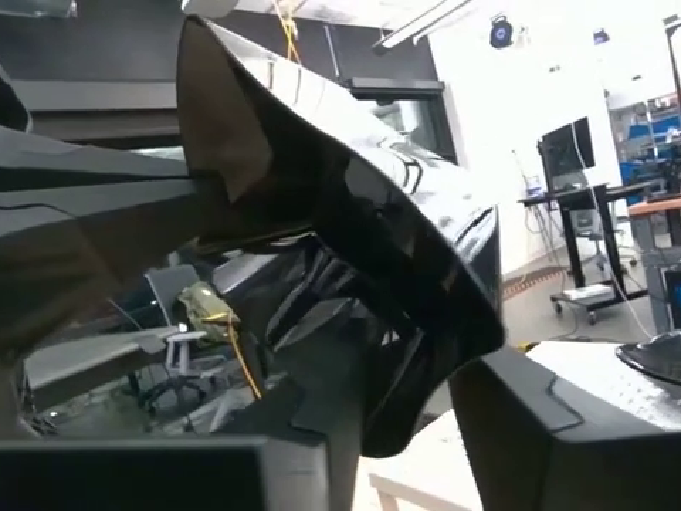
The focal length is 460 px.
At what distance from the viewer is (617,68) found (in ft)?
13.379

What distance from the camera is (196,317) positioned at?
2.872m

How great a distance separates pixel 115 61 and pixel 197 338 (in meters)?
1.963

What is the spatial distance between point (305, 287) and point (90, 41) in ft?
12.157

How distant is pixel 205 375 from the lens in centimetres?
307.3

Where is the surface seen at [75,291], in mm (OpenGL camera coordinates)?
(-71, -10, -127)

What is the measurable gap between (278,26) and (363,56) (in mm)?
955

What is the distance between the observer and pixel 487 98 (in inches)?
196.93

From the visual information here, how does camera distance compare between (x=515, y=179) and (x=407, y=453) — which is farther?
(x=515, y=179)

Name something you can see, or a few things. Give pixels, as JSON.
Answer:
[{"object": "glossy black wavy-edged mini plate", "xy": [346, 213]}]

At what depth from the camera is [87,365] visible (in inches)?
35.81

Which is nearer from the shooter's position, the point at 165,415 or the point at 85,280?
the point at 85,280

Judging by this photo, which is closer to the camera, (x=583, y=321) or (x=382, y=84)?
(x=583, y=321)

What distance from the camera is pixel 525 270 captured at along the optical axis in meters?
4.974

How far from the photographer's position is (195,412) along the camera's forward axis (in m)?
3.223

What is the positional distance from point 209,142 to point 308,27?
14.496 ft

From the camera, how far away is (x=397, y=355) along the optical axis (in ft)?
0.334

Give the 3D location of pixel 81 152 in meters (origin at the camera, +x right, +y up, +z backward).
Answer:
(-0.070, 0.028, -0.128)
